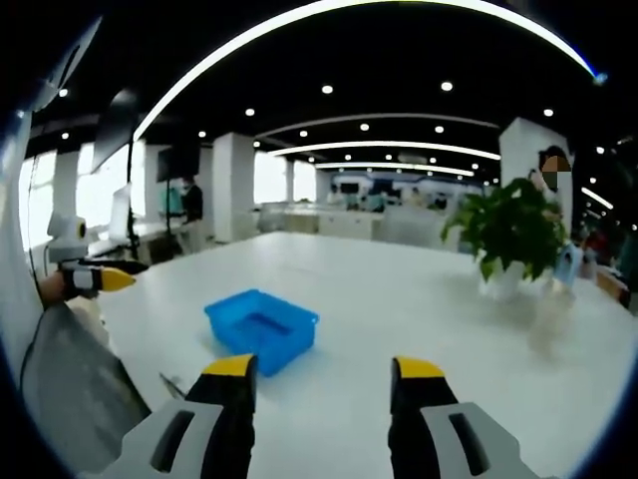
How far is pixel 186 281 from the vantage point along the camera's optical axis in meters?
0.545

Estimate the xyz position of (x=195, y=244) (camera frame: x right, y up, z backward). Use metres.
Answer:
(-1.460, 0.121, -2.142)

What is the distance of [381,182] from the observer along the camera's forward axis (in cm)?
490.3

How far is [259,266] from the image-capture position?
0.703m

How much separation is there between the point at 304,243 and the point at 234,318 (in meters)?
0.716

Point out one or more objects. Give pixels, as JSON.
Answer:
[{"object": "potted plant", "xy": [514, 235]}]

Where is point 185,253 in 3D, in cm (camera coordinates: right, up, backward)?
(-154.2, 1.6, -204.7)

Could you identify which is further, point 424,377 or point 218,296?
point 218,296

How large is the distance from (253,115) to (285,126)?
27.64 inches

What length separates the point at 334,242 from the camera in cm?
109.3

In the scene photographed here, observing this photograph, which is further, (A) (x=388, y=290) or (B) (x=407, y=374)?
(A) (x=388, y=290)

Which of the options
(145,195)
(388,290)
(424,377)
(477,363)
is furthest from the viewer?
(145,195)

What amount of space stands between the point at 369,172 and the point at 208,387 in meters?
5.495

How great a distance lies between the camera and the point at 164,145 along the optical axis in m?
2.942

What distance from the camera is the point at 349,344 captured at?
0.330 m

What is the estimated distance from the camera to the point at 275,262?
0.754m

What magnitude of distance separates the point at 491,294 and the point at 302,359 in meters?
0.558

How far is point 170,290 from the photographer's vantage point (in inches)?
18.80
